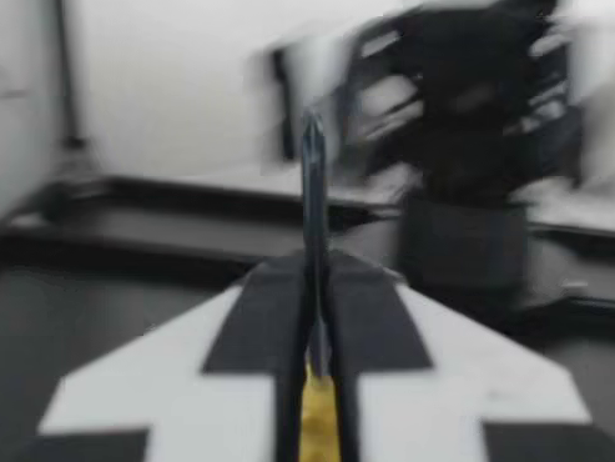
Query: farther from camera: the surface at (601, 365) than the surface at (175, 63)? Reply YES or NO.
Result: NO
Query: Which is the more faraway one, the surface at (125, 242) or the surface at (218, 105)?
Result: surface at (218, 105)
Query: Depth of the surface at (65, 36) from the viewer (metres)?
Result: 0.818
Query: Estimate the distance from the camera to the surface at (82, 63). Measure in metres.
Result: 0.870
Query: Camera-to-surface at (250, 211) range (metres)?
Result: 0.849
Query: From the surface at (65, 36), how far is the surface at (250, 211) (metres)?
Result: 0.259
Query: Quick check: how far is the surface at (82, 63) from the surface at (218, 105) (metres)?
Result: 0.153
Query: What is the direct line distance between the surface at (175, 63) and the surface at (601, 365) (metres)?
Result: 0.551
